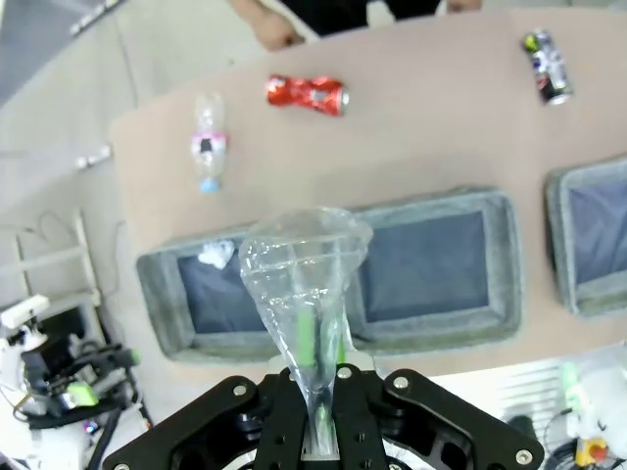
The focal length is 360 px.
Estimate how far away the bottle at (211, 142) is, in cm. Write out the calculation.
Physical size ~ 5.7 cm
Edges: (192, 141), (226, 144)
Apparent size = sqrt((226 - 192)**2 + (144 - 141)**2) = 34 px
Depth = focal length * physical size / apparent size = 360 * 5.7 / 34 = 60.4 cm
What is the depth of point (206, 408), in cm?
9.2
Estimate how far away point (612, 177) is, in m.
0.422
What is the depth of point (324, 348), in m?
0.109
